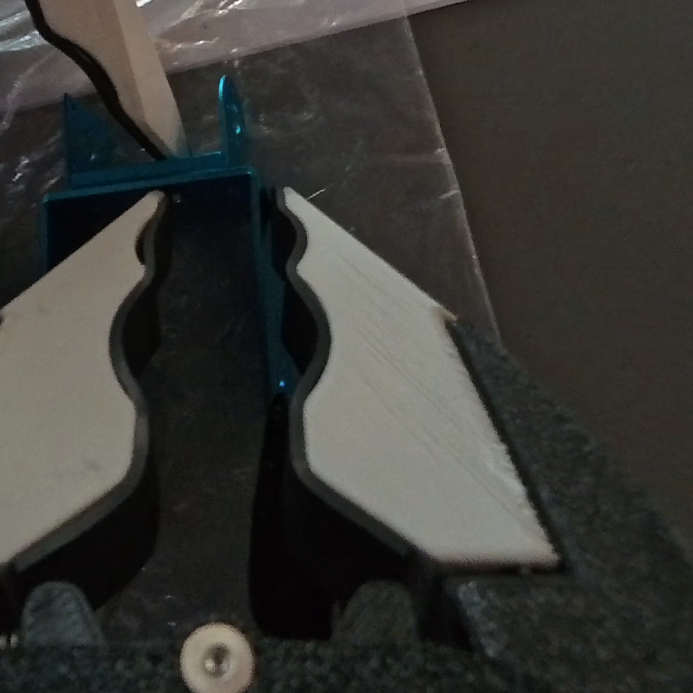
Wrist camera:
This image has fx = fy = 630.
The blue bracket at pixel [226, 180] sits 14.1 cm from the camera.
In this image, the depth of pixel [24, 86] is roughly 16.8 cm.
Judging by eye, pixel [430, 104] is 15.8 cm from the camera.
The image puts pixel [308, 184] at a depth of 16.0 cm.
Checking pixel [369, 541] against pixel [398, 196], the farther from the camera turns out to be pixel [398, 196].
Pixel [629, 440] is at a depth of 15.5 cm.
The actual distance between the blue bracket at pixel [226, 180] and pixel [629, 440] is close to 10.5 cm.
